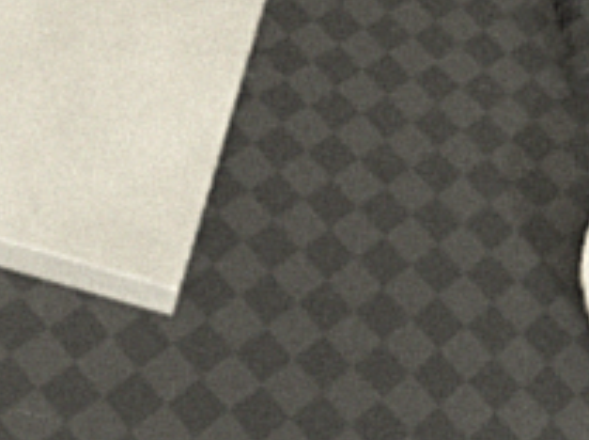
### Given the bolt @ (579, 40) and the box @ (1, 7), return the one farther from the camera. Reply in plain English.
Of the bolt @ (579, 40) and the box @ (1, 7), the more remote from the camera is the bolt.

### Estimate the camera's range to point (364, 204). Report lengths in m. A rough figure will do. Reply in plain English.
The distance from the camera to point (364, 204) is 0.31 meters.

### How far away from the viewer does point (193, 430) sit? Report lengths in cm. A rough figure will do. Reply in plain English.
From where the picture was taken, point (193, 430) is about 27 centimeters away.

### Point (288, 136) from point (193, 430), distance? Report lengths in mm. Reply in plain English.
The distance from point (288, 136) to point (193, 430) is 110 millimeters.

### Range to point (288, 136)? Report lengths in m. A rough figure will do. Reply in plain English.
The depth of point (288, 136) is 0.32 meters.

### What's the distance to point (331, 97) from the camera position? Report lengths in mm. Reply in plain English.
From the lens, point (331, 97) is about 331 millimeters away.

